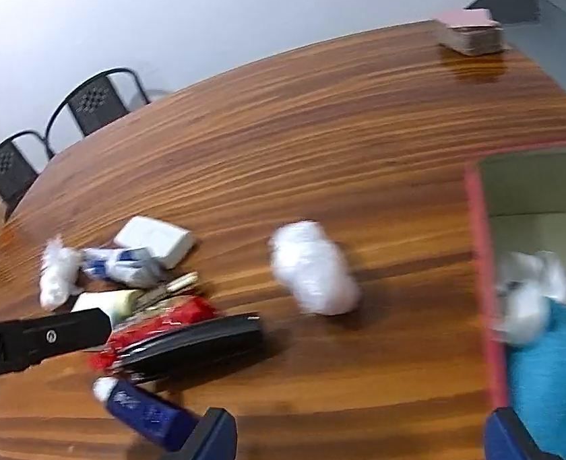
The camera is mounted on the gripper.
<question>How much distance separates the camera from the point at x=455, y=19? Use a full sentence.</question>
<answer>The point at x=455, y=19 lies at roughly 49.9 cm from the camera.</answer>
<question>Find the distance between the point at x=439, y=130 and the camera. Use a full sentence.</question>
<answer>The distance from the camera to the point at x=439, y=130 is 37.1 cm.</answer>
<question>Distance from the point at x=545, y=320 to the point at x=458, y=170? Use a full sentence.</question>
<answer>A straight line from the point at x=458, y=170 to the point at x=545, y=320 would be 20.5 cm long.</answer>
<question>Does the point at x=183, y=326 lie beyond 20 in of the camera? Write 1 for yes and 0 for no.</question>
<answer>0</answer>
